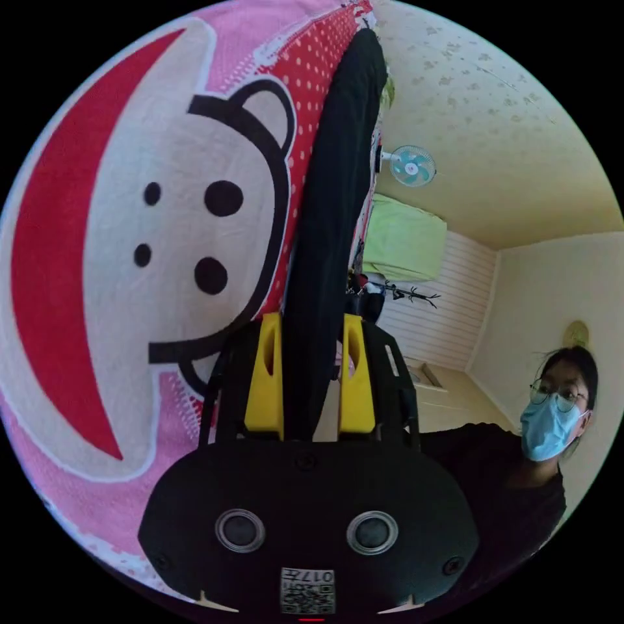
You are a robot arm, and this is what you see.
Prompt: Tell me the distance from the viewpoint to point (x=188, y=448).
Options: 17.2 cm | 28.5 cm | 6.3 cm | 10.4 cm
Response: 6.3 cm

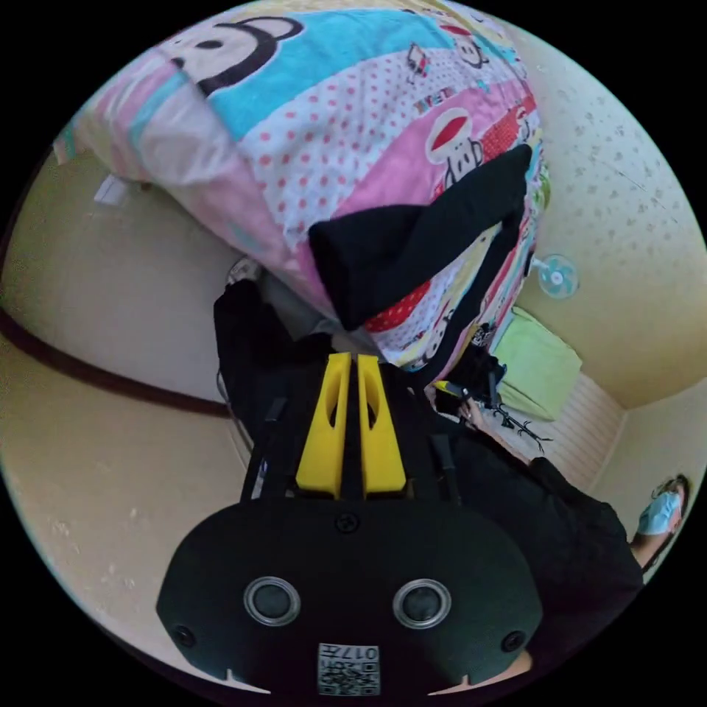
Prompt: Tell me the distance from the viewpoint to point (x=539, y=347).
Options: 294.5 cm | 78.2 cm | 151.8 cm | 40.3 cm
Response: 151.8 cm

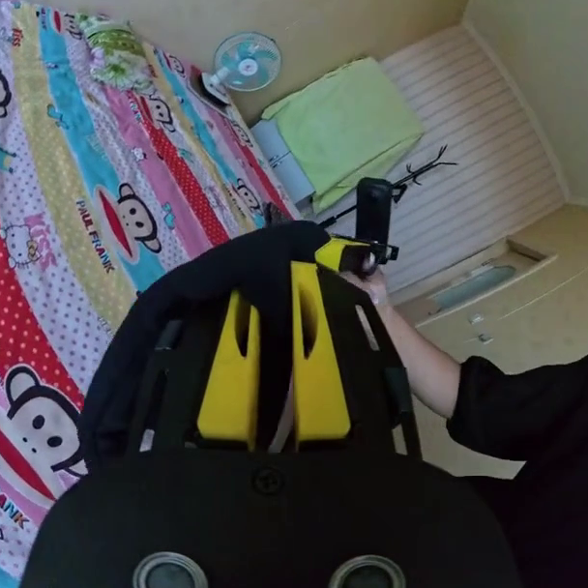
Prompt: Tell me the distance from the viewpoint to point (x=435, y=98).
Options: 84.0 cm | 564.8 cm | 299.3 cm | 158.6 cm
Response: 158.6 cm

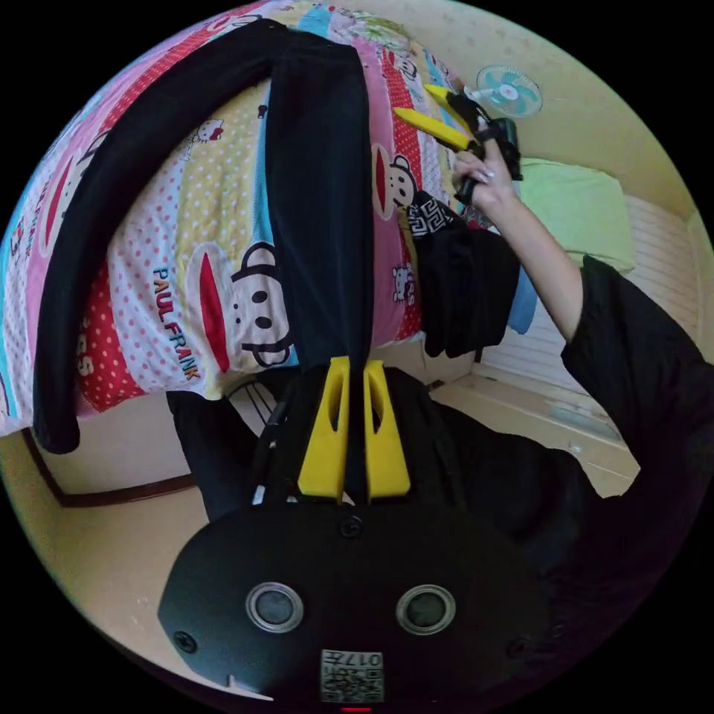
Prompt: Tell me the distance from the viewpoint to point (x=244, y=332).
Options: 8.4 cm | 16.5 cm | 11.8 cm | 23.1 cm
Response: 23.1 cm

